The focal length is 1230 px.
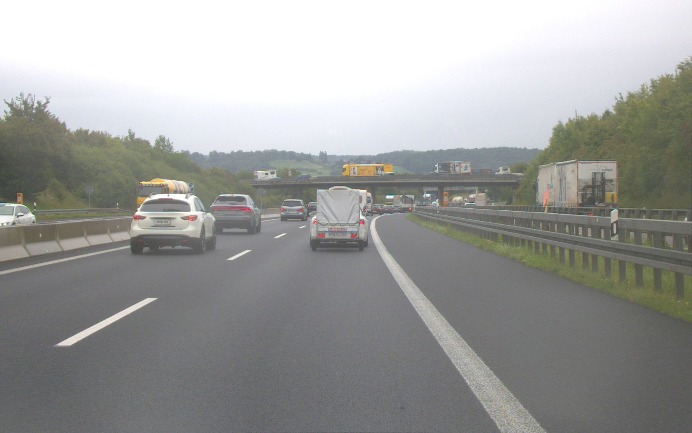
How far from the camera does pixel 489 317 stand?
633 inches

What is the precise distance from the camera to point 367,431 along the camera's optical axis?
8035 millimetres

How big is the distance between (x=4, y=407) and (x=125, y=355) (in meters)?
2.97

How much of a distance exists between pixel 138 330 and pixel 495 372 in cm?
489

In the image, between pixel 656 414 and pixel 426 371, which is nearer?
pixel 656 414

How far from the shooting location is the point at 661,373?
10885 mm

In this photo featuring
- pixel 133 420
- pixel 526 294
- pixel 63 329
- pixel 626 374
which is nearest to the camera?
pixel 133 420

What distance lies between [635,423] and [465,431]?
1.23m

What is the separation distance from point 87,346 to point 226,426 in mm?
4629

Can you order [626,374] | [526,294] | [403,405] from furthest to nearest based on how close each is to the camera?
[526,294] > [626,374] > [403,405]

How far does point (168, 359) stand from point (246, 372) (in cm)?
134

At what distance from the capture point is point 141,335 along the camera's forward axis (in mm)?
13419

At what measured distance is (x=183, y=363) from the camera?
11.2 meters

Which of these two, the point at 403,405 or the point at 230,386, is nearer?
the point at 403,405

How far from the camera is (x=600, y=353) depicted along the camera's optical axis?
12.2 metres

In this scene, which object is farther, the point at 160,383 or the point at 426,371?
the point at 426,371

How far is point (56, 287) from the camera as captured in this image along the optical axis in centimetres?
2014

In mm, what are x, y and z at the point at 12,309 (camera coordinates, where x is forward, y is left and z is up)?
(16621, 4463, -1305)

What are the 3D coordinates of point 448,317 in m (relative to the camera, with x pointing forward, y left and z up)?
(15.83, -1.35, -1.34)

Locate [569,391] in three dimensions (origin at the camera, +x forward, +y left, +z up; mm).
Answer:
(9862, -1805, -1419)

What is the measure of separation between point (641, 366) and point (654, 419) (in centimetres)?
281

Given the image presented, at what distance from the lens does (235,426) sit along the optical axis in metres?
8.19

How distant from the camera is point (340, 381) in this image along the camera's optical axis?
1019 cm
